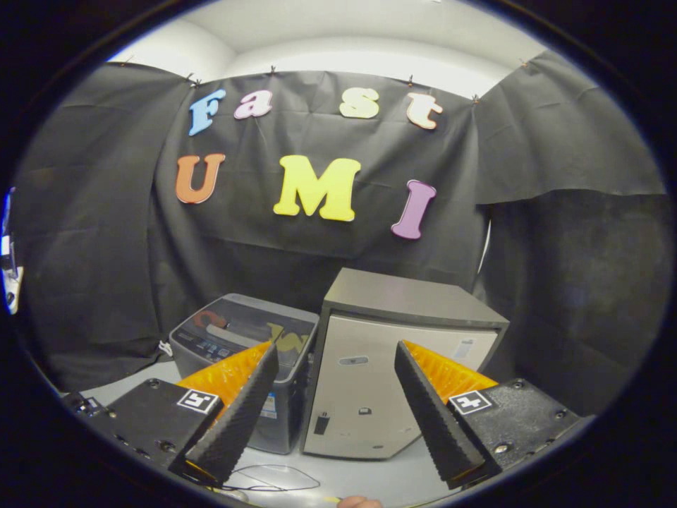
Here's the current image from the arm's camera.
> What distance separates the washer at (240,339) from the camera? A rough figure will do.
60 centimetres
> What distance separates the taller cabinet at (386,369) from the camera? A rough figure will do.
43 centimetres
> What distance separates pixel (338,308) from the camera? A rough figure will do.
42 centimetres
